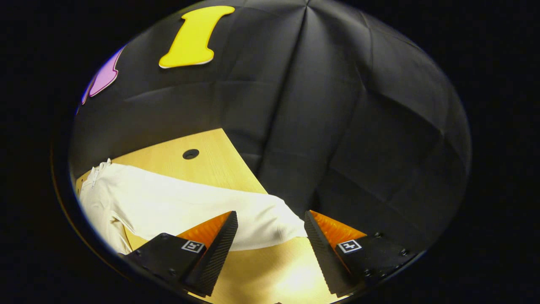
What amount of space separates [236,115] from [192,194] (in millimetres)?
375

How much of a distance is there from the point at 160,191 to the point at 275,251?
0.28m

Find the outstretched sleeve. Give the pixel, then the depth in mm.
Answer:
(189, 209), 210 mm

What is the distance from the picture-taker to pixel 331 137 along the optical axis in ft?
1.52

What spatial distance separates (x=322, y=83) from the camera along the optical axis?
0.39 m

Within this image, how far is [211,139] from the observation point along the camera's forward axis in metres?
0.44

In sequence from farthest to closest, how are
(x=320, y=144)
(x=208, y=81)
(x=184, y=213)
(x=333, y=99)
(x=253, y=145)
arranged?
(x=253, y=145), (x=320, y=144), (x=333, y=99), (x=208, y=81), (x=184, y=213)

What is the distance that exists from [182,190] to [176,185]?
2.2 centimetres

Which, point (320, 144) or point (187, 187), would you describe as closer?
point (187, 187)

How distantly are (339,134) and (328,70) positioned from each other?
273 mm

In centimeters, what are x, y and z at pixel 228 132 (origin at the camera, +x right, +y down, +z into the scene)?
(-17.5, -11.0, 54.1)

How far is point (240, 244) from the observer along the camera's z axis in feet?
0.57

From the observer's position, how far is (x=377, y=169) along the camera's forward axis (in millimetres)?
368

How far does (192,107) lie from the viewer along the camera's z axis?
0.38 metres

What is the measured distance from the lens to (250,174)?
1.059 feet

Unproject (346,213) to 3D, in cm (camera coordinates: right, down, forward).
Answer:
(33.5, 29.0, 47.7)

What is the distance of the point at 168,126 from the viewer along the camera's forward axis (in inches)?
14.52

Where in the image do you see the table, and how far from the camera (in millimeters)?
(210, 163), 338 millimeters

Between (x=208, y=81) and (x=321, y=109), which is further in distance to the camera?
(x=321, y=109)
